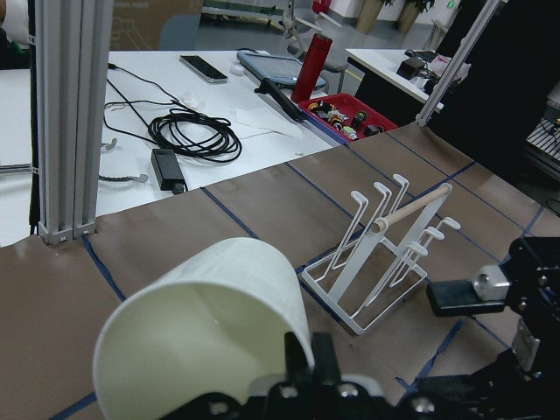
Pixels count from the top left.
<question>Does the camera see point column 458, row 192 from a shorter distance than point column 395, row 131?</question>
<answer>Yep.</answer>
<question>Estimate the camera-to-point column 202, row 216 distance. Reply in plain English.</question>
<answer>Close to 678mm.</answer>
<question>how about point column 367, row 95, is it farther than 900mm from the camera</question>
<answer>Yep.</answer>
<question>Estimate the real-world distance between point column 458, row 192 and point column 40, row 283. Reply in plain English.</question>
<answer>approx 985mm</answer>
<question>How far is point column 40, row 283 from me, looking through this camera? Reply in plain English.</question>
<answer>Depth: 488mm.</answer>
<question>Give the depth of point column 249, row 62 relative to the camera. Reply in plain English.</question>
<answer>About 1415mm from the camera.</answer>
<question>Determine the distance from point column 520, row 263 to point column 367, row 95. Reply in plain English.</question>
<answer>It comes to 2084mm.</answer>
